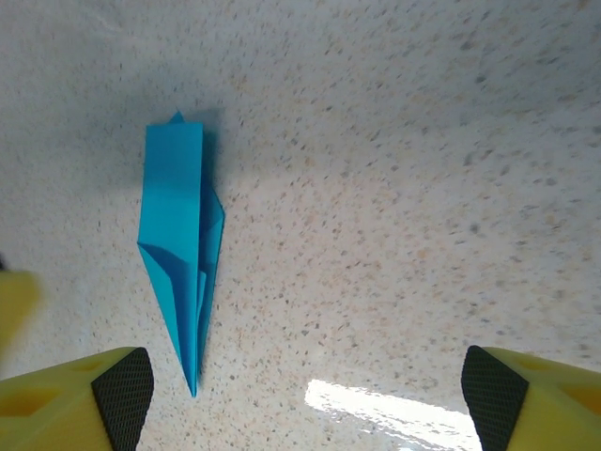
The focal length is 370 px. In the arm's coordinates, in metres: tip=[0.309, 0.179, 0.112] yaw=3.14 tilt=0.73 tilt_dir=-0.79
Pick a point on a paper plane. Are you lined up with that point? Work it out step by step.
Paper plane: pixel (178, 255)
Going straight down, the gripper lands at: (420, 303)
Offset right in the picture ~ -0.162 m
Offset up in the picture ~ 0.023 m
Picture right, in the arm's axes = (cos(yaw), sin(yaw)) = (cos(3.14), sin(3.14)) = (-1.000, 0.002)
Picture up, in the arm's axes = (-sin(yaw), cos(yaw)) = (-0.002, -1.000)
Move = offset right * picture right + offset up * picture up = -0.162 * (-1.000, 0.002) + 0.023 * (-0.002, -1.000) = (0.162, -0.023) m
New position = tip + move = (0.309, 0.179) + (0.162, -0.023) = (0.471, 0.156) m
Distance to move = sqrt(0.162**2 + (-0.023)**2) = 0.164 m
Lined up (within 0.02 m)? 0.164 >= 0.02, so no
